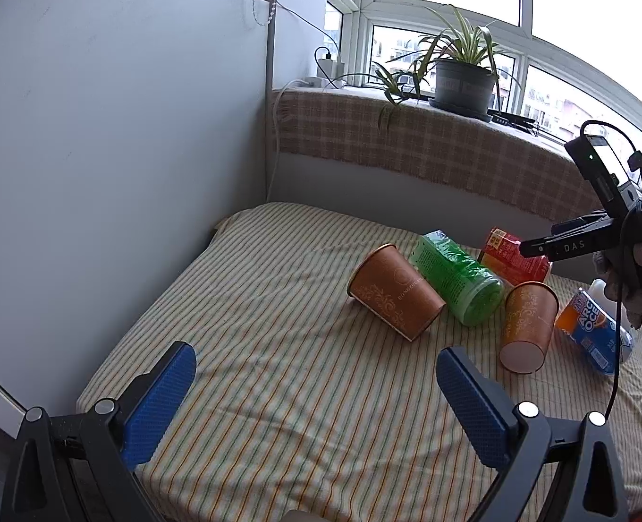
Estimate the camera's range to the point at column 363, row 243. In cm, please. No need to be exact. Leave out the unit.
41
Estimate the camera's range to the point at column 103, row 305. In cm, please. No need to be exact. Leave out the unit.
28
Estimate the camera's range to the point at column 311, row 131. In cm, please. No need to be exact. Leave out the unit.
52
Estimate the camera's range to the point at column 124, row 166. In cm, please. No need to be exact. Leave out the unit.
26
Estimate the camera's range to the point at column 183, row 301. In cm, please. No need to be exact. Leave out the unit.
29
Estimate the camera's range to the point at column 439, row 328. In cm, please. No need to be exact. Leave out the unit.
29
